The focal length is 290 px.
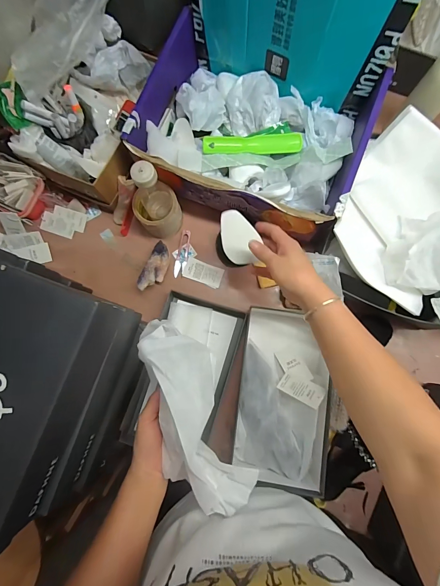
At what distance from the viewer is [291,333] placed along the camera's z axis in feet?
1.878

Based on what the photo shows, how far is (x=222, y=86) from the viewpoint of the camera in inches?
23.97

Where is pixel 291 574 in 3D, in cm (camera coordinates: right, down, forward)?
(5.8, 23.0, 23.5)

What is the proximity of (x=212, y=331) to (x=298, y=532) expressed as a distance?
0.351 metres

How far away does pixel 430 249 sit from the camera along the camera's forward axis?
484 millimetres

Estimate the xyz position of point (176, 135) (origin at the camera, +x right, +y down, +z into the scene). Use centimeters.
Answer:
(-8.8, -32.1, 59.1)

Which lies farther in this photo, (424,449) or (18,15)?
(18,15)

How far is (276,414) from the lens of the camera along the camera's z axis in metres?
0.495

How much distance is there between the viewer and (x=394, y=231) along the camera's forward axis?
52.4cm

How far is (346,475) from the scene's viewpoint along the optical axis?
509 mm

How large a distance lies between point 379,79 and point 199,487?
2.279 ft

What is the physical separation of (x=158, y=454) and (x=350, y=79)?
0.694 m

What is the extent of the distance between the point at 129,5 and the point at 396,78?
0.552 meters

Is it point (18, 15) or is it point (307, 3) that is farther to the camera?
point (18, 15)

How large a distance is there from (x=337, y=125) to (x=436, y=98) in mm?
166

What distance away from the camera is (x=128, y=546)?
0.342m

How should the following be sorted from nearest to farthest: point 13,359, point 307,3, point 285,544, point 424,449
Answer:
point 424,449, point 285,544, point 13,359, point 307,3

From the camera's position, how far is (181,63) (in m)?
0.596

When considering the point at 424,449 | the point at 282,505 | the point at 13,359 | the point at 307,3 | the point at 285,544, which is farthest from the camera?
the point at 307,3

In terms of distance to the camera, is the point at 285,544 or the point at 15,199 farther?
the point at 15,199

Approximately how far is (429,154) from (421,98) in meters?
0.112

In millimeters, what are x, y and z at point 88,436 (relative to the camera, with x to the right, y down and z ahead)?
(-209, 229, 458)

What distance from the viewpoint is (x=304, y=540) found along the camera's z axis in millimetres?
298
